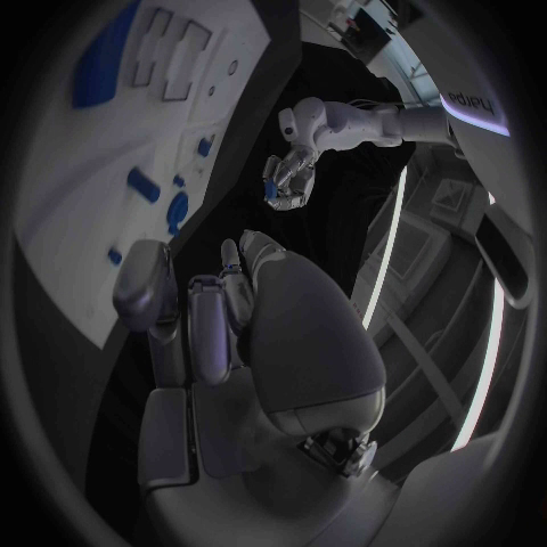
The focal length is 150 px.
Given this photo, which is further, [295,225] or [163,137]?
[295,225]

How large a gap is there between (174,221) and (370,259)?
123.87 inches

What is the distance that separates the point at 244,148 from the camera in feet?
1.753

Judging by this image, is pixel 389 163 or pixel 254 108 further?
pixel 389 163

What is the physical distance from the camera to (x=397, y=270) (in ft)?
6.295

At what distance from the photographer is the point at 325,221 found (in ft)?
2.894

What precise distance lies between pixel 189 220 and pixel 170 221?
141mm

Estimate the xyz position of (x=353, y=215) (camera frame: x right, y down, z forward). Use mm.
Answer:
(612, -332, 988)

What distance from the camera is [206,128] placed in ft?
0.661

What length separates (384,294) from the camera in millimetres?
2026

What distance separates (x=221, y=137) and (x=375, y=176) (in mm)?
1204

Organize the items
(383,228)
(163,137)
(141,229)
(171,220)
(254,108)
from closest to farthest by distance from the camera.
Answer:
(163,137)
(141,229)
(171,220)
(254,108)
(383,228)

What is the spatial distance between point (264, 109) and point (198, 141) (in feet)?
1.344

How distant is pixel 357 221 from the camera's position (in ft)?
3.326

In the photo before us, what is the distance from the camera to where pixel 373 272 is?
2.439 meters

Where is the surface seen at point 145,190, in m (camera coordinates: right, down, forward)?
(-0.118, -0.063, 0.110)

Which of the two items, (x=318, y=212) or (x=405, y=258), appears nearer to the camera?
(x=318, y=212)

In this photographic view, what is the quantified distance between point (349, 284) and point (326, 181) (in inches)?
24.65

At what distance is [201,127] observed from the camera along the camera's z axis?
184 millimetres

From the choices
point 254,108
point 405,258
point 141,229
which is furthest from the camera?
point 405,258

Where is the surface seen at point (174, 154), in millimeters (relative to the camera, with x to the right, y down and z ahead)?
(-137, -138, 172)

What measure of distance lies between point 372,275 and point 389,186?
1786 mm

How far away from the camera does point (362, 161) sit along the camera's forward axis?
89.9cm
